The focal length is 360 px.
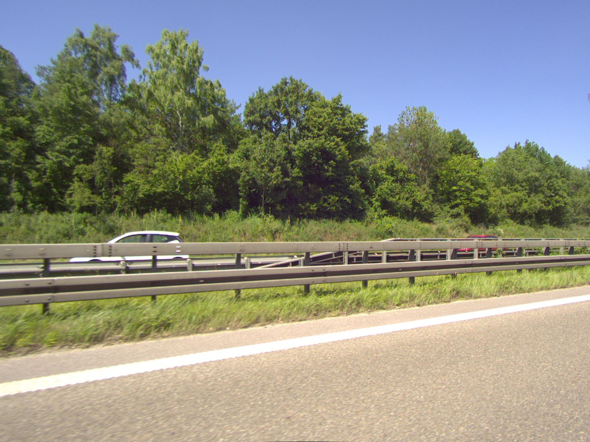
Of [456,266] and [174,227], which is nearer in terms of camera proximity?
[456,266]

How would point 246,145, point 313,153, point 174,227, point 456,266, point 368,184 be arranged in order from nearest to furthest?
point 456,266 → point 174,227 → point 313,153 → point 246,145 → point 368,184

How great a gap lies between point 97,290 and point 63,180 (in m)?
29.3

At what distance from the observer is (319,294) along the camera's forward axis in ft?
20.7

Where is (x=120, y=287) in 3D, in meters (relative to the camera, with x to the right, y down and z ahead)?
(-2.37, 0.87, 5.02)

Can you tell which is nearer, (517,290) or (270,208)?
(517,290)

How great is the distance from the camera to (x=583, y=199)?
61.2m

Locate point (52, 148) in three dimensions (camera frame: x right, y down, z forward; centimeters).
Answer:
(-1773, -513, 2731)

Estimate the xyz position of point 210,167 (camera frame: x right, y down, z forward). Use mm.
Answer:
(-7624, -4621, 33163)

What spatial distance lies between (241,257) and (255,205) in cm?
2712

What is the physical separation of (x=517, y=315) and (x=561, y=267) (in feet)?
18.9

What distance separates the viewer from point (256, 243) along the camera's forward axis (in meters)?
6.17

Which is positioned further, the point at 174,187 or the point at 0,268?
the point at 174,187

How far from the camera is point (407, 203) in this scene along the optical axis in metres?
41.8

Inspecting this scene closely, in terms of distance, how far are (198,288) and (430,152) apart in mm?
46844

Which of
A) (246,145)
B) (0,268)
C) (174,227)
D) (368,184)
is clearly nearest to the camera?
(0,268)

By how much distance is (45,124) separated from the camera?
88.9 feet

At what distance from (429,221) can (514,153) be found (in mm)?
21928

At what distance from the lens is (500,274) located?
27.3ft

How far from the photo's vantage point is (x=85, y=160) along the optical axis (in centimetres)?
2929

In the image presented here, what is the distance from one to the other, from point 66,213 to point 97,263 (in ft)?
69.8

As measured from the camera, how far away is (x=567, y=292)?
26.0ft

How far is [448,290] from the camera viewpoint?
7.26 meters
